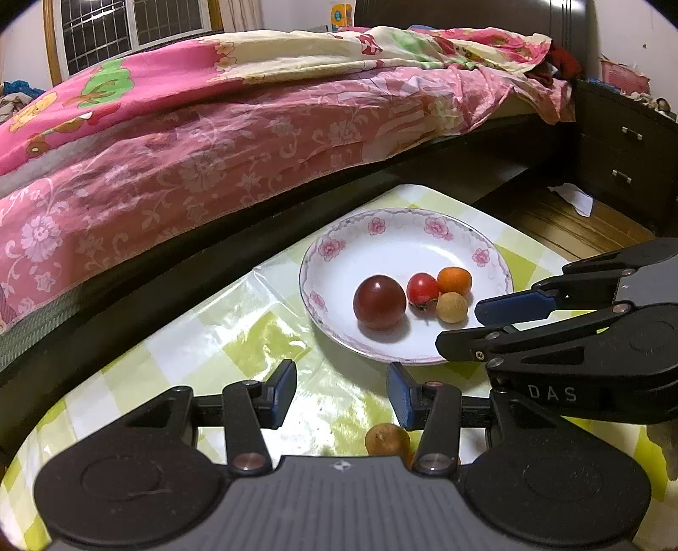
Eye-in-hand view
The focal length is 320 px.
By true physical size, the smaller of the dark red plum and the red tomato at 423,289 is the red tomato.
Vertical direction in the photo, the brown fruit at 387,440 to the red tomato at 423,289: up.
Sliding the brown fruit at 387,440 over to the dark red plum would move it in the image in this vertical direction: up.
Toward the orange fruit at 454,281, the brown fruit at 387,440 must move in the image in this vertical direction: up.
